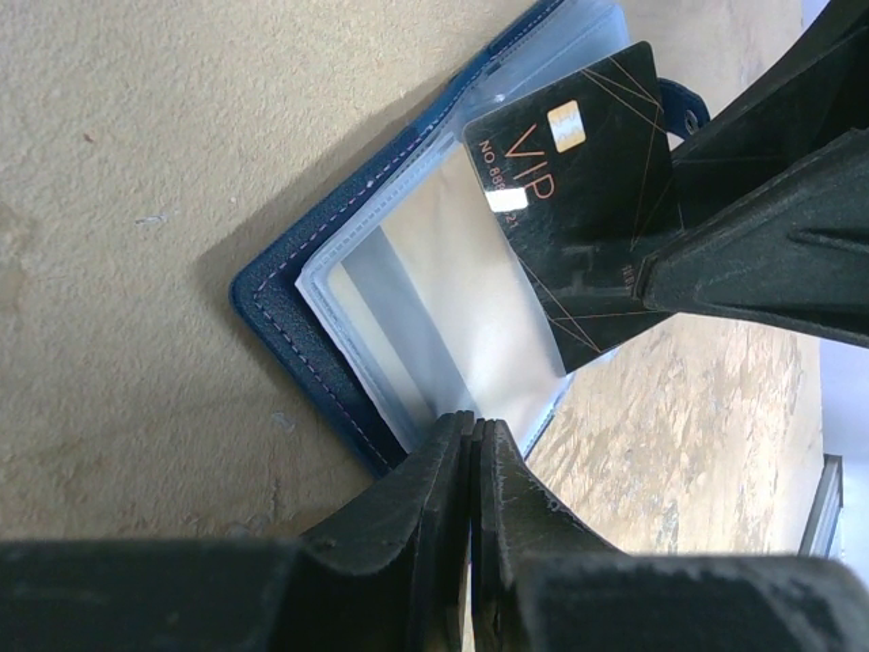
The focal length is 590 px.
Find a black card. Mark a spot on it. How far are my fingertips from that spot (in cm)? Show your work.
Where the fingertips would meet: at (473, 425), depth ≈ 14.8 cm
Black card: at (568, 150), depth ≈ 15.5 cm
Forward = object depth - fingertip depth = 15.5 - 14.8 = 0.7 cm
Right of the fingertips ≈ 2.5 cm
Down from the fingertips ≈ -7.2 cm
Total distance = sqrt(forward^2 + right^2 + down^2) = sqrt(0.7^2 + 2.5^2 + (-7.2)^2) = 7.7 cm
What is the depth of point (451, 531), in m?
0.077
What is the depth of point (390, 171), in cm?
13.4
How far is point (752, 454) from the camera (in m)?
0.410
